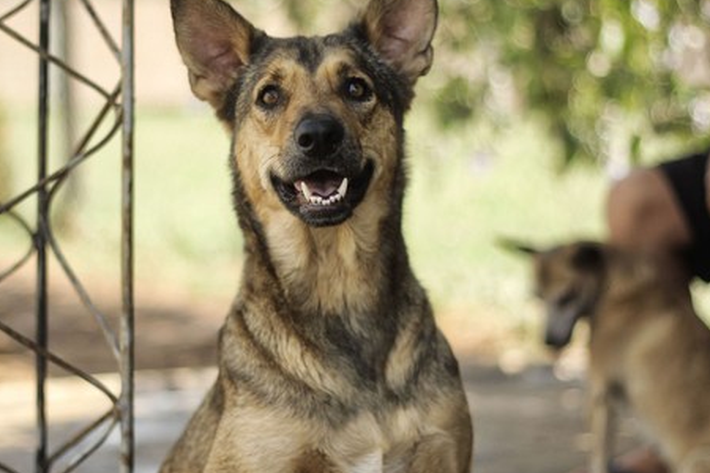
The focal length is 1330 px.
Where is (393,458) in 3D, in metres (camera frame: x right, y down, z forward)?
(0.08, 0.47, 2.85)

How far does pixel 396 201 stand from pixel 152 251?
7402 mm

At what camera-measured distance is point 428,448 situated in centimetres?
287

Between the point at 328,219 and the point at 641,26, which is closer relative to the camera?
the point at 328,219

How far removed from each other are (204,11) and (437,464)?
119 centimetres

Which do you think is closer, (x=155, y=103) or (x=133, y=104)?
(x=133, y=104)

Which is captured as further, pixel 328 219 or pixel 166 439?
pixel 166 439

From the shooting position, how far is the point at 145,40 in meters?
17.1

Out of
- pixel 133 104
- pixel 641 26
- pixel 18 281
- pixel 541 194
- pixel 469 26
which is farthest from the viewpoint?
pixel 541 194

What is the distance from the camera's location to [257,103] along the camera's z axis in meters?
3.13

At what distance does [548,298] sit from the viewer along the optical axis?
5003mm

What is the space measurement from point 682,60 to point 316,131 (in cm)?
416

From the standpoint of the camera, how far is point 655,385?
4488 millimetres

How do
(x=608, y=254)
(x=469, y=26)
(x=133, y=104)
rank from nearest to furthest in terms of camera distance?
(x=133, y=104)
(x=608, y=254)
(x=469, y=26)

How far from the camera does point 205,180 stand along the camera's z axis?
12966mm

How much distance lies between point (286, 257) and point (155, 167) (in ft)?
35.4

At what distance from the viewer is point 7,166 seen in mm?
11412

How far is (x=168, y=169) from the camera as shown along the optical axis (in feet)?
44.5

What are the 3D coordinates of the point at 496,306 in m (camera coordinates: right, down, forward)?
(0.91, 0.45, 8.65)

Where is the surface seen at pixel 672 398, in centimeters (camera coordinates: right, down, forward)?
(104, 53, 437)

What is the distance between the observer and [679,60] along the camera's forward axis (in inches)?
254

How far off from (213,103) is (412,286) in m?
0.68

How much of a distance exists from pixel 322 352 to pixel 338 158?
44 cm
